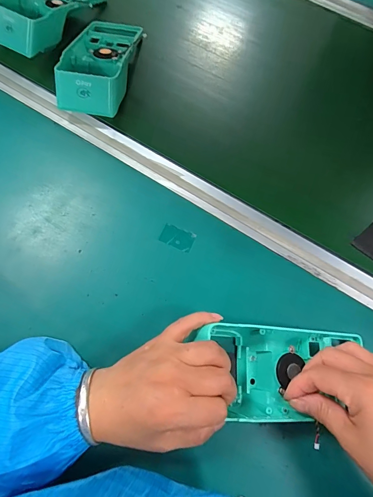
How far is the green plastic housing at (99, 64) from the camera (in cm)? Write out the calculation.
Edge pixels: (108, 22), (80, 113)
Actual size ≈ 13.2 cm
Size in pixels = √((108 - 80)² + (113 - 22)²) = 95 px
Focal length ≈ 310 px
Distance from the camera = focal length · actual size / size in pixels = 310 · 13.2 / 95 = 43.1 cm
